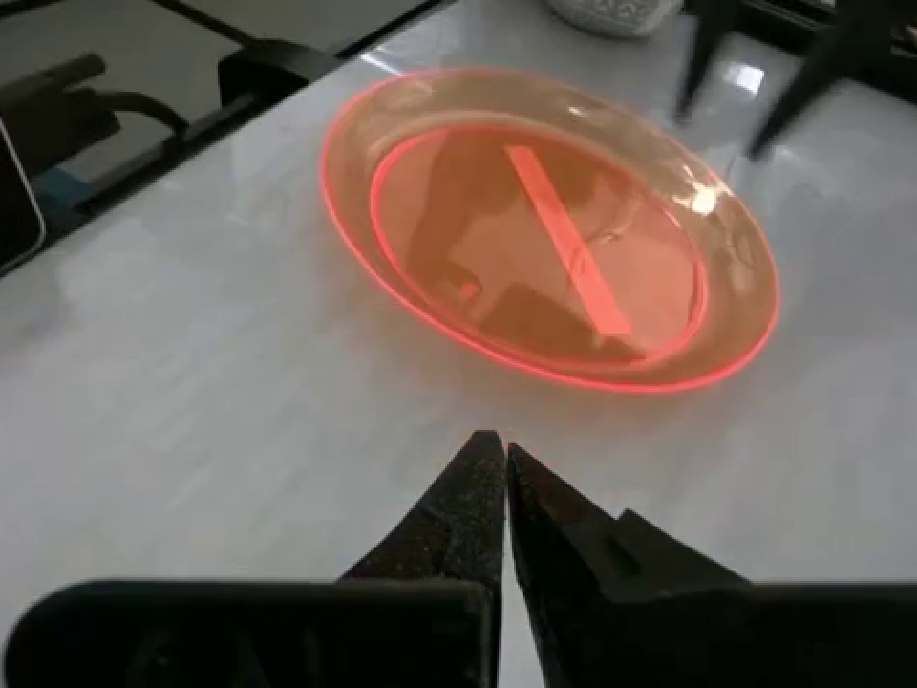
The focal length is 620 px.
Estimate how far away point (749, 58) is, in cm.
37.3
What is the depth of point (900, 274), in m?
0.254
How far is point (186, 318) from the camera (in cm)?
16.2
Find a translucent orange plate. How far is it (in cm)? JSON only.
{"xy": [532, 216], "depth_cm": 21.4}
